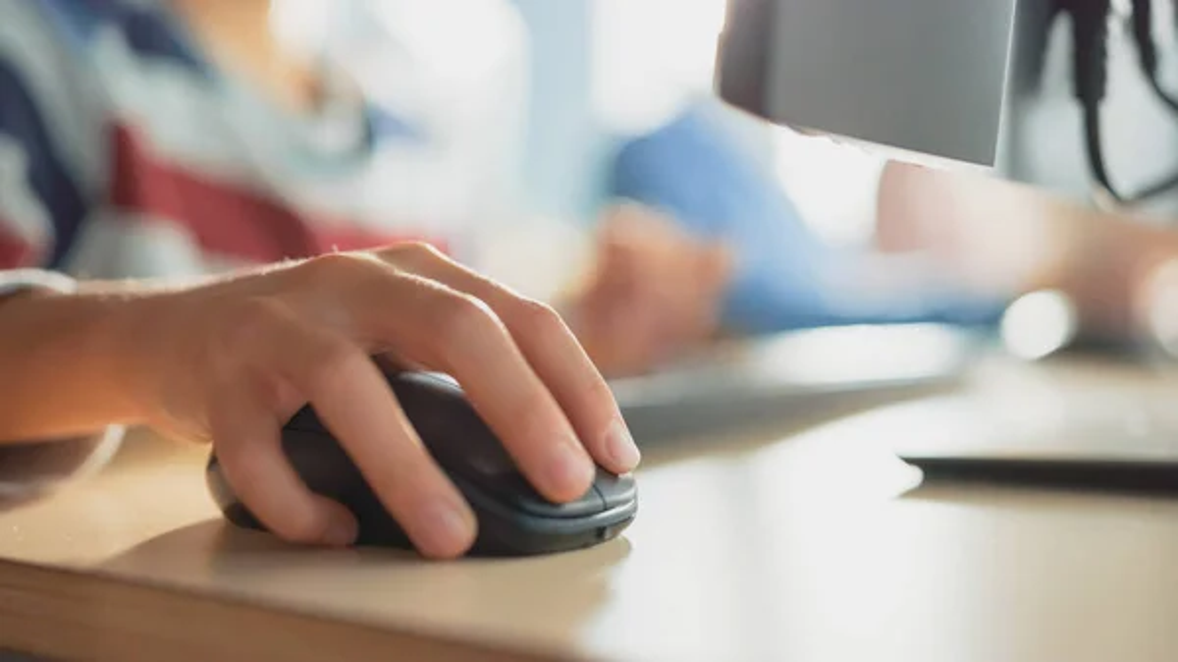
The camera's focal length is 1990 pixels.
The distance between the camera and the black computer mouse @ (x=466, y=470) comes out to 46.3cm.
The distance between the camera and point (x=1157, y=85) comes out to 66.0cm.
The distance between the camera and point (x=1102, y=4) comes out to 62.5cm.
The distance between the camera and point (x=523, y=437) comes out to 46.4cm.
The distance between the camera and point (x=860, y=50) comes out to 58.0cm.
